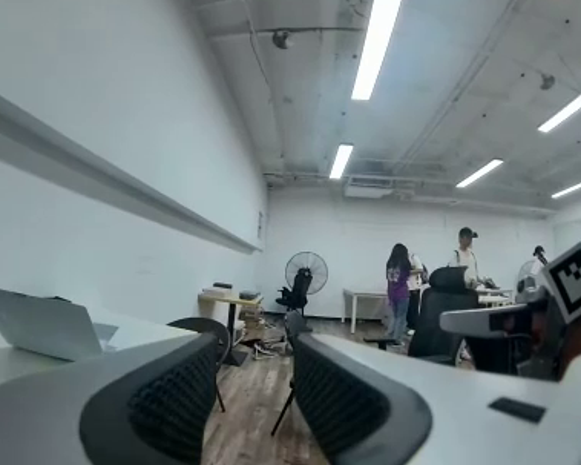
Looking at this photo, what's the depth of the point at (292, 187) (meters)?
5.26 meters.
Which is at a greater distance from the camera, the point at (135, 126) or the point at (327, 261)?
The point at (327, 261).
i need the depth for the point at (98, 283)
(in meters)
0.96 meters.
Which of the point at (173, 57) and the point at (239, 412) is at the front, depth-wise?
The point at (173, 57).
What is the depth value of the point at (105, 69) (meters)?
0.70 meters.
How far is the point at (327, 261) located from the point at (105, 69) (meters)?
4.76 meters.
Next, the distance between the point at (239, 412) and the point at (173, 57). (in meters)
2.57 meters.
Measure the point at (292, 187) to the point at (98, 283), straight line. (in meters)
4.61 meters.
